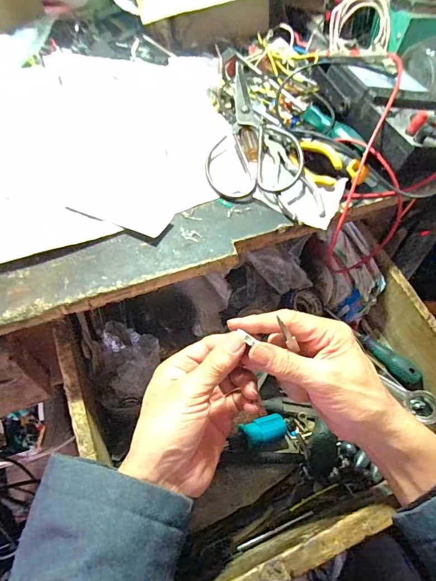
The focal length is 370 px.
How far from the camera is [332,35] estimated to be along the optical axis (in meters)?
0.50

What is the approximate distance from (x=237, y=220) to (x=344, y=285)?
0.648ft

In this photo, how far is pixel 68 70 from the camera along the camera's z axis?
47.5 cm

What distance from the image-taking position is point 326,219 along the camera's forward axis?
36.5cm

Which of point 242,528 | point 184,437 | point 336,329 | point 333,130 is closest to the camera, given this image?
point 184,437

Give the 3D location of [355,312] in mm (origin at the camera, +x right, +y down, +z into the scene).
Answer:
(180, 29, 479)

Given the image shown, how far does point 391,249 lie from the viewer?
53.5 centimetres

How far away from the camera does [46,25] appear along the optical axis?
519mm

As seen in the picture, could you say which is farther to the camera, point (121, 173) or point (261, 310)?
point (261, 310)

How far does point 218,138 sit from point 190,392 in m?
0.29

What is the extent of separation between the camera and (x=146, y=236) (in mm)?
340

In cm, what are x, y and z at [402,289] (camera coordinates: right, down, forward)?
(21.6, -0.1, 42.9)

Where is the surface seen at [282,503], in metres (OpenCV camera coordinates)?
(0.070, 0.229, 0.395)

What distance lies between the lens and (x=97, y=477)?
25.9cm

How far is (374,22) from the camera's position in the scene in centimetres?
52.9

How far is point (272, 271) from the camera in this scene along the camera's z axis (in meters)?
0.45

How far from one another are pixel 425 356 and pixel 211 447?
280mm

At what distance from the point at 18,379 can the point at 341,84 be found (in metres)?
0.49

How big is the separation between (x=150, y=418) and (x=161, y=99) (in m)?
0.38

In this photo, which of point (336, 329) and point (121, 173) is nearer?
point (336, 329)

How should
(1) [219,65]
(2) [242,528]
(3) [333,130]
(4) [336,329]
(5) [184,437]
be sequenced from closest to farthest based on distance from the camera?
(5) [184,437] < (4) [336,329] < (2) [242,528] < (3) [333,130] < (1) [219,65]

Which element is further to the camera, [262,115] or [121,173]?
[262,115]

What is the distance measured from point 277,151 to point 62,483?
369mm
